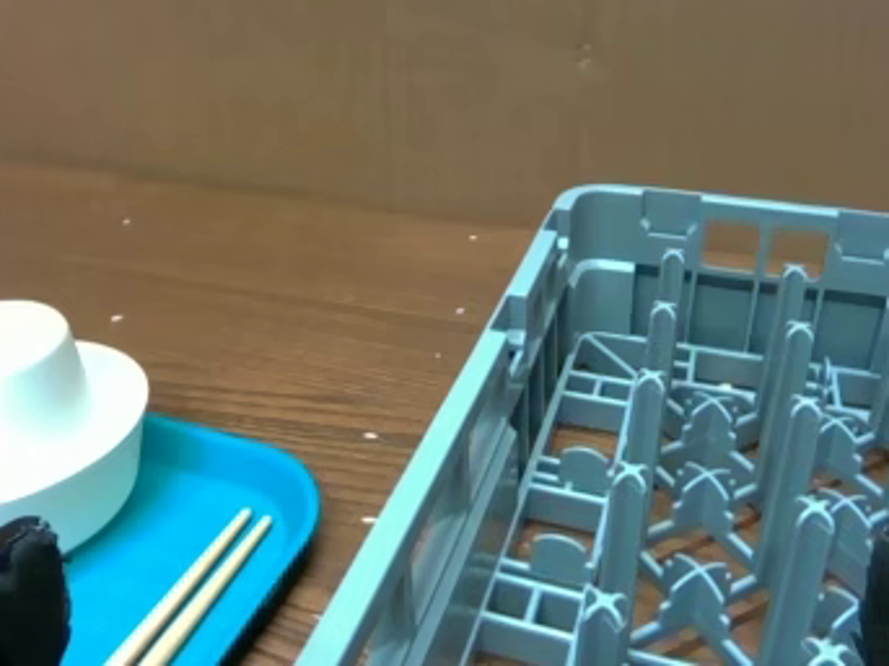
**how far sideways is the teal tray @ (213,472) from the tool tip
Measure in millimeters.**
left 116 mm

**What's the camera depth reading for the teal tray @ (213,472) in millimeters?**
~387 mm

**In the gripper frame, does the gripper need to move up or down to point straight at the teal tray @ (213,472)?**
down

